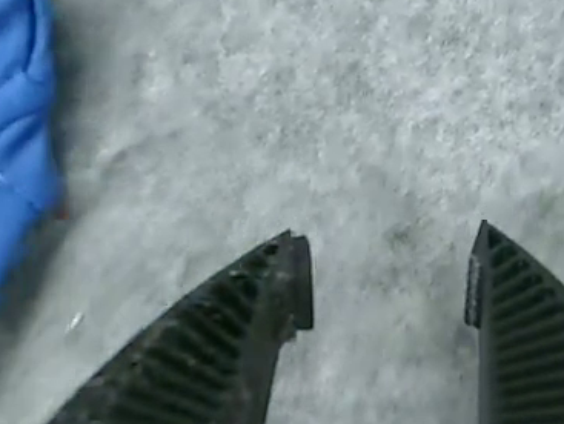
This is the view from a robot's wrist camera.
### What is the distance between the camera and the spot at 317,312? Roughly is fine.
approx. 16 cm

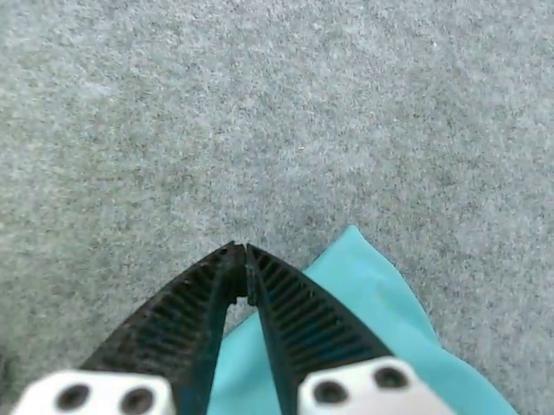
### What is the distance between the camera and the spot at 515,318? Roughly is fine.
approx. 19 cm

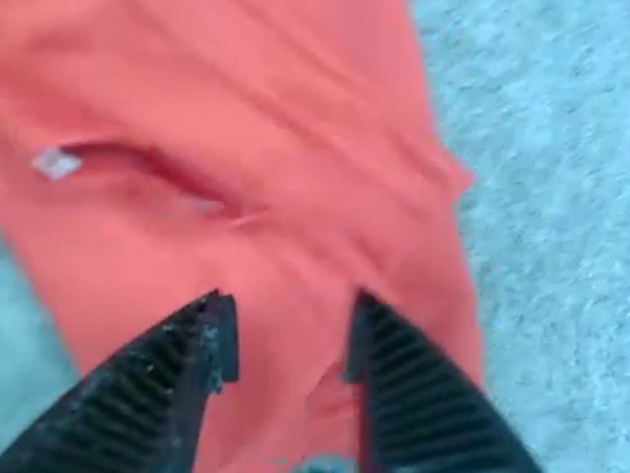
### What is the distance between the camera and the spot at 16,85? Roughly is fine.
approx. 16 cm

